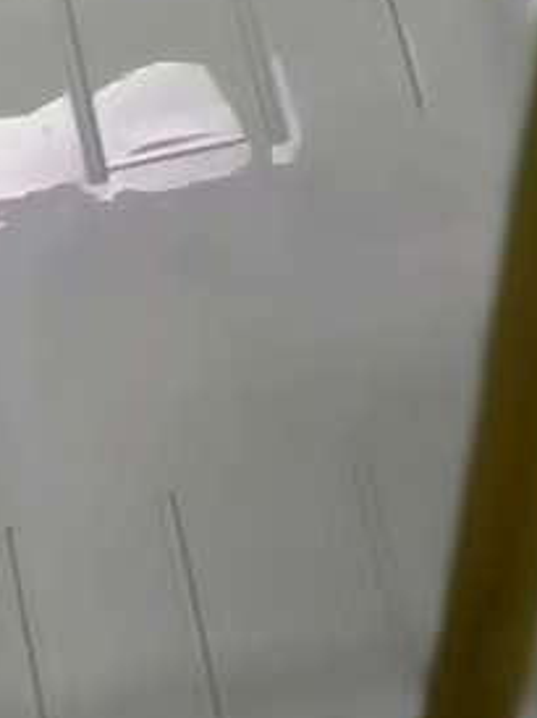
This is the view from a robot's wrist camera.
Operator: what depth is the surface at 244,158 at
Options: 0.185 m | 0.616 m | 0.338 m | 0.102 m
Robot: 0.338 m
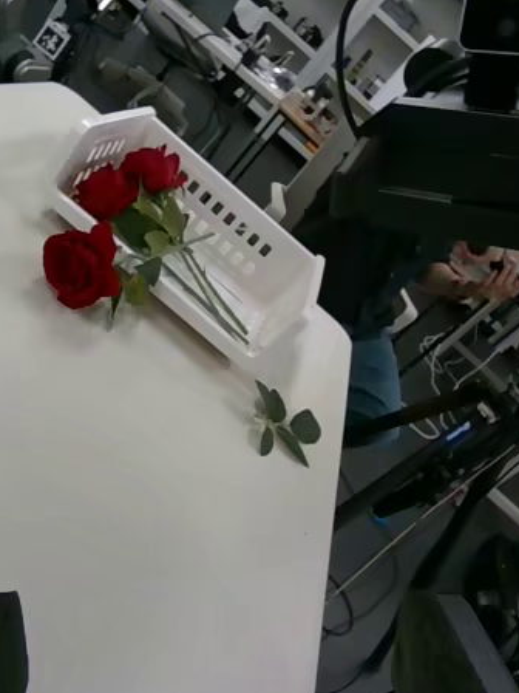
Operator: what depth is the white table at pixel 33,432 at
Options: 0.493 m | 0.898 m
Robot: 0.493 m
